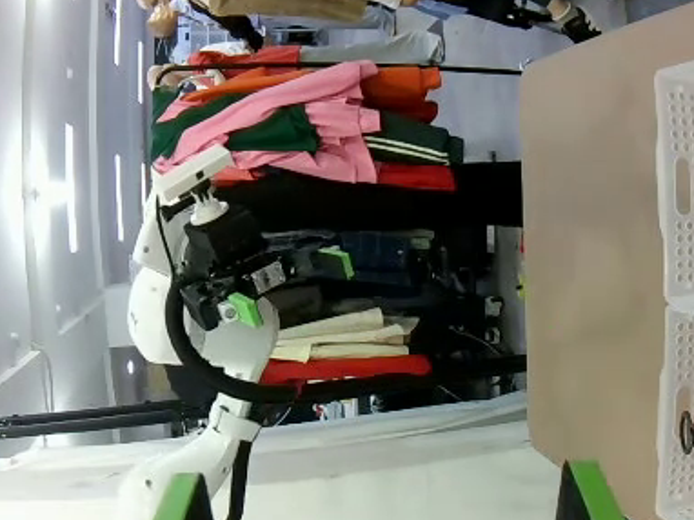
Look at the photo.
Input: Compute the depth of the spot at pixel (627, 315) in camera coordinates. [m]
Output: about 0.73 metres
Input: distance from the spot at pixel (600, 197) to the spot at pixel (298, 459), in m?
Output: about 1.47 metres
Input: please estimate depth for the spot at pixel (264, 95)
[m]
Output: about 1.79 metres
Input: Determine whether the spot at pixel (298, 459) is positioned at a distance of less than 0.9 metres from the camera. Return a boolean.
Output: false
